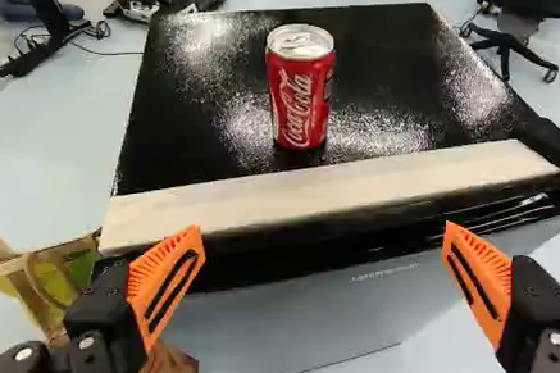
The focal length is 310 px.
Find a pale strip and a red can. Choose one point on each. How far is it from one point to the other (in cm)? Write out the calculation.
Pale strip: at (251, 203), depth ≈ 26.7 cm
Red can: at (300, 57), depth ≈ 23.5 cm
Gap in the image plane ≈ 12.4 cm
Depth gap = 26.7 − 23.5 = 3.2 cm
Total distance = √(gap in the image plane² + depth gap²) = √(12.4² + 3.2²) = 12.8 cm
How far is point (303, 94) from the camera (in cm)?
25.6
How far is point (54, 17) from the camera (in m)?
1.65
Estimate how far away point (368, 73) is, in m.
0.41
